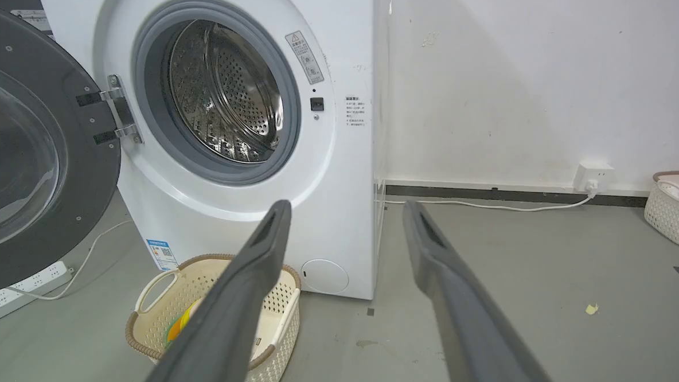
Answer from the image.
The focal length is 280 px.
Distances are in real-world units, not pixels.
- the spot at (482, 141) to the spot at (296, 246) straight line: 72.5 cm
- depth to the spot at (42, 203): 47.9 cm
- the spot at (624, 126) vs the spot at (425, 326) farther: the spot at (624, 126)
